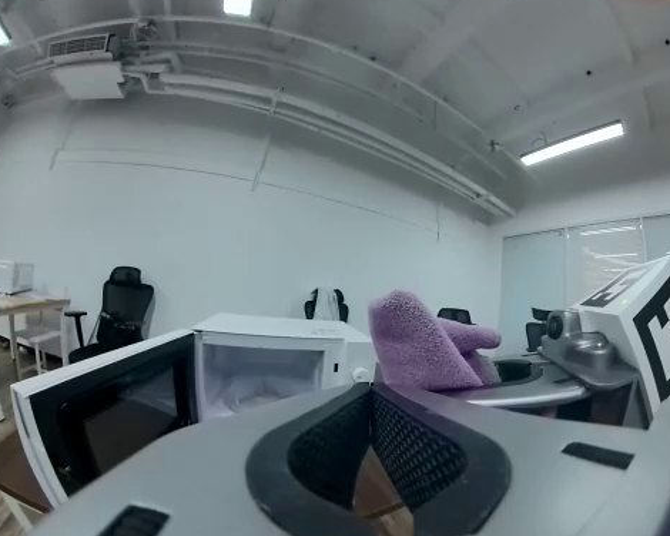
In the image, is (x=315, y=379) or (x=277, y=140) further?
(x=277, y=140)

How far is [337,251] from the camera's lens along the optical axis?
7.864ft

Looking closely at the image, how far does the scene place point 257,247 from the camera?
2.133 m

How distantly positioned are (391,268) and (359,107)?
2.073 metres

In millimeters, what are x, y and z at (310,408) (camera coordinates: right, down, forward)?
(-11, 56, 77)

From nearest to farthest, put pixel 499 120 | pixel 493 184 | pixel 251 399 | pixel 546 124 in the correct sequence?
pixel 251 399 → pixel 546 124 → pixel 499 120 → pixel 493 184

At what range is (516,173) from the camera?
2825 mm

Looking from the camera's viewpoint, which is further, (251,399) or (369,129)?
(369,129)

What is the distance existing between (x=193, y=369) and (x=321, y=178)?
2.372 meters

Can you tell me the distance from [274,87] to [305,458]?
281.3cm

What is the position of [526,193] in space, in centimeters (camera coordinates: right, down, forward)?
(313.8, -131.5, 266.9)

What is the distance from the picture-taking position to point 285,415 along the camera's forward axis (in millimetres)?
71

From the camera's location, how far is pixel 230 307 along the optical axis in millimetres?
1997

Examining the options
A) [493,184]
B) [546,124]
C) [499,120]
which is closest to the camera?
[546,124]

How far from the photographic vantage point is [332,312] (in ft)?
7.165

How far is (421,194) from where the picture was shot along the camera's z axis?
289.5 centimetres

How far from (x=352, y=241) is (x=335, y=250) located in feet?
0.778

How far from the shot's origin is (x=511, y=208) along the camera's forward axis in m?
2.767

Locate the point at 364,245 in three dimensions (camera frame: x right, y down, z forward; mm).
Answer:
(340, -263, 2512)

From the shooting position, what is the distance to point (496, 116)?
2.175 metres

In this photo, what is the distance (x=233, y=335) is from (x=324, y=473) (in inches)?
17.76

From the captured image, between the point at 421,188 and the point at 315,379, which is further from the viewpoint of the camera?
the point at 421,188

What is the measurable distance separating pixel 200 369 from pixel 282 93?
2.242 metres
